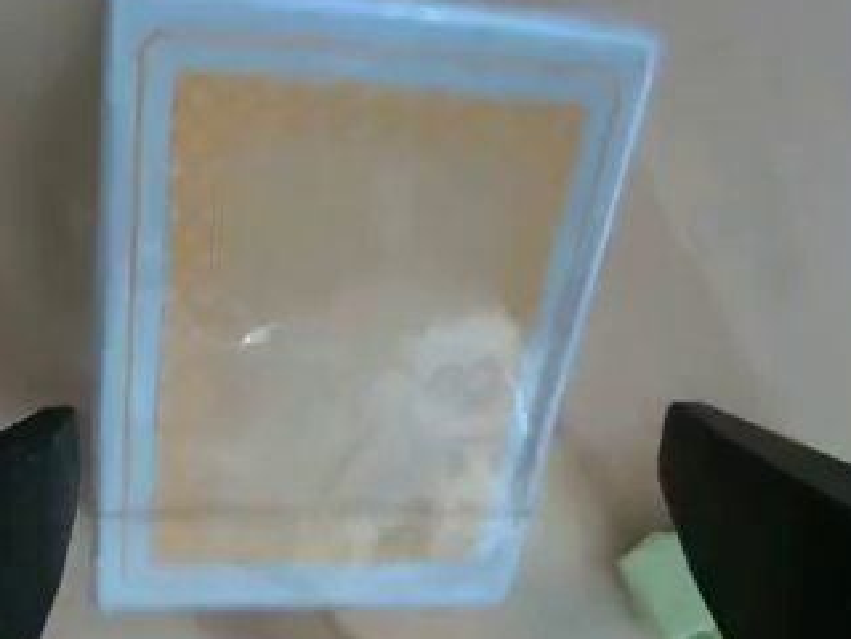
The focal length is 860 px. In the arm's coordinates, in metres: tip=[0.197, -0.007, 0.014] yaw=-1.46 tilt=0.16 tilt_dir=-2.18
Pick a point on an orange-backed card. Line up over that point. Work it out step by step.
Orange-backed card: pixel (357, 294)
Where the gripper would land: (358, 373)
Error right in the picture ≈ 0.000 m
Error up in the picture ≈ 0.013 m
Picture right, in the arm's axes = (cos(yaw), sin(yaw)) = (cos(-1.46), sin(-1.46)) = (0.111, -0.994)
Picture up, in the arm's axes = (-sin(yaw), cos(yaw)) = (0.994, 0.111)
Move = error right × picture right + error up × picture up = 0.000 × (0.111, -0.994) + 0.013 × (0.994, 0.111) = (0.013, 0.001) m
Goal = tip + move = (0.197, -0.007) + (0.013, 0.001) = (0.210, -0.006) m
Distance to move = √(0.013² + 0.001²) = 0.013 m
Lined up to begin with (within 0.02 m)? 0.013 < 0.02, so yes
